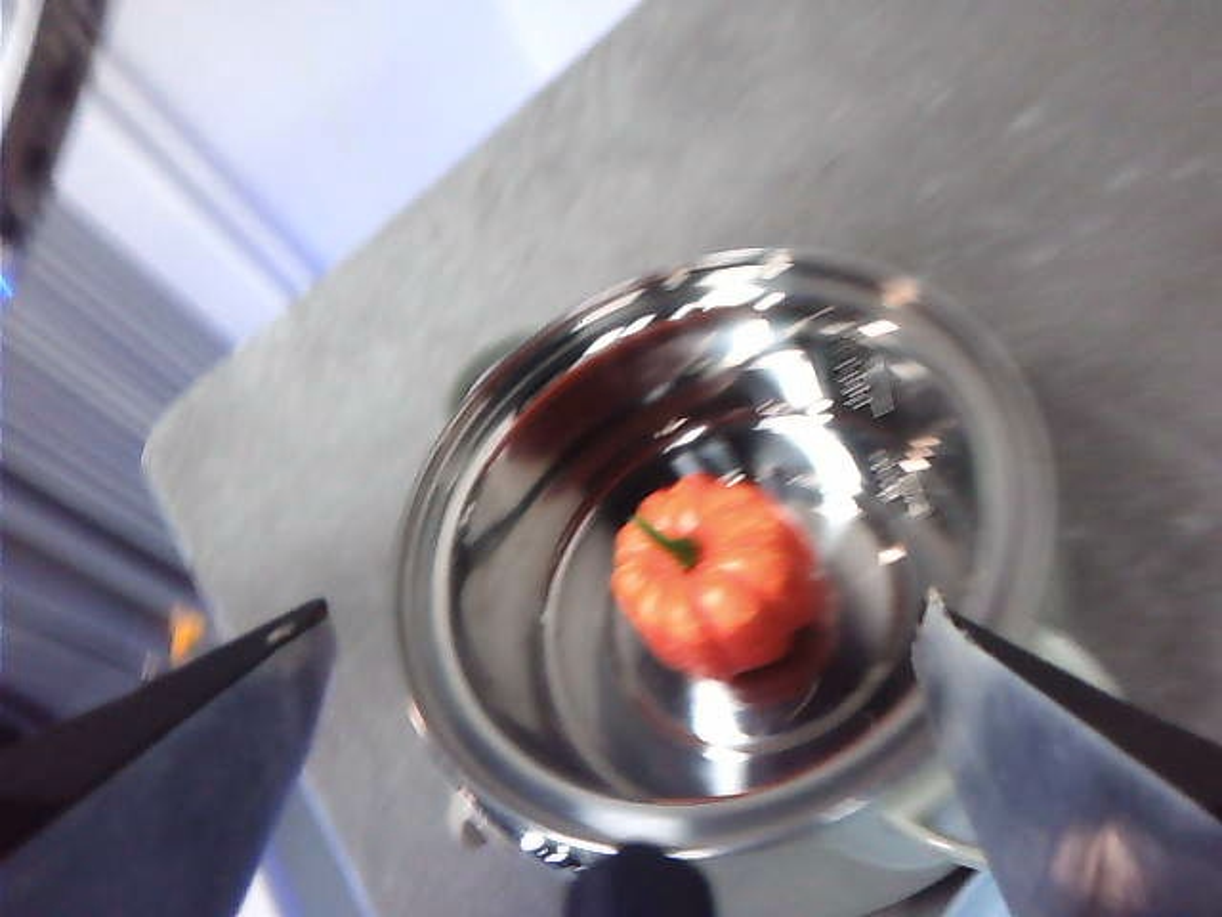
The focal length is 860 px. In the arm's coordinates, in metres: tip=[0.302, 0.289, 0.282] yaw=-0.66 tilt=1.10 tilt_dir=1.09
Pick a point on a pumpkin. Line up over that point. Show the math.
Pumpkin: pixel (716, 575)
Where the gripper would land: (791, 864)
Offset right in the picture: about -0.017 m
Offset up in the picture: about 0.102 m
Picture right, in the arm's axes = (cos(yaw), sin(yaw)) = (cos(-0.66), sin(-0.66)) = (0.790, -0.613)
Picture up, in the arm's axes = (-sin(yaw), cos(yaw)) = (0.613, 0.790)
Move = offset right * picture right + offset up * picture up = -0.017 * (0.790, -0.613) + 0.102 * (0.613, 0.790) = (0.049, 0.091) m
Target = tip + move = (0.302, 0.289) + (0.049, 0.091) = (0.351, 0.380) m
Distance to move = sqrt(0.049^2 + 0.091^2) = 0.103 m
Already lined up (within 0.02 m)? 0.103 >= 0.02, so no
